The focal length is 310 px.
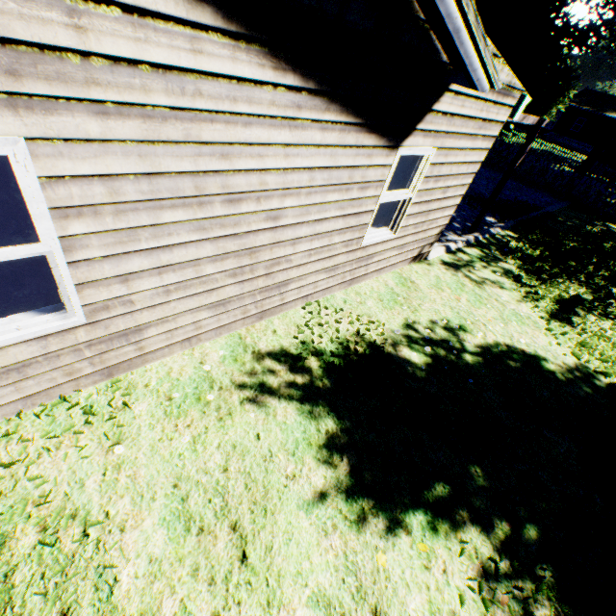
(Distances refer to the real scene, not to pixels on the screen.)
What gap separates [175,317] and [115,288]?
813 mm

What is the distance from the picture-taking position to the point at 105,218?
2.45m

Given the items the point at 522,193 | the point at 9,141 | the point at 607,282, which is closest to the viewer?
the point at 9,141

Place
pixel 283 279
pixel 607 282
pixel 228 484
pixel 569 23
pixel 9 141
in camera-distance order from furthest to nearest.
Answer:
pixel 569 23, pixel 607 282, pixel 283 279, pixel 228 484, pixel 9 141

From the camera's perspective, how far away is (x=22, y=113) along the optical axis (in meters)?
1.81

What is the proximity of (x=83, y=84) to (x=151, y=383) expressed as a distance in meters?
2.90

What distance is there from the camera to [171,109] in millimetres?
2266

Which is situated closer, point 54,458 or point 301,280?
point 54,458

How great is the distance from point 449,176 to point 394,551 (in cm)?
584

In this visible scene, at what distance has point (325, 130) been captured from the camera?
10.7 feet

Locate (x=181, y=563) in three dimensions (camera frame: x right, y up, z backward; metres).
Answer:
(-1.05, -2.11, -2.54)

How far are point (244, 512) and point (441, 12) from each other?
15.6 ft

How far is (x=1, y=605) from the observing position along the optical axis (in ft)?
7.11

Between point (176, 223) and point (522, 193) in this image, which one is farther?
point (522, 193)

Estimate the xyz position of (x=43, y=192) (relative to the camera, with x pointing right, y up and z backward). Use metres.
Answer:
(-1.80, 0.79, -2.10)

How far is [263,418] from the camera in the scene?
143 inches

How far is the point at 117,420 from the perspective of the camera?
3250 millimetres

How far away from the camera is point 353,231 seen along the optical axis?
15.9 feet

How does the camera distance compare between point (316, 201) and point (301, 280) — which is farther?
point (301, 280)

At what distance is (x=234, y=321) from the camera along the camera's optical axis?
4359mm

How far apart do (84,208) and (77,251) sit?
0.38m

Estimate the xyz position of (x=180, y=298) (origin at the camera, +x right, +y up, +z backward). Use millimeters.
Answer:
(-1434, 103, -3463)

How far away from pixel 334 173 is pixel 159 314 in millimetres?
2633
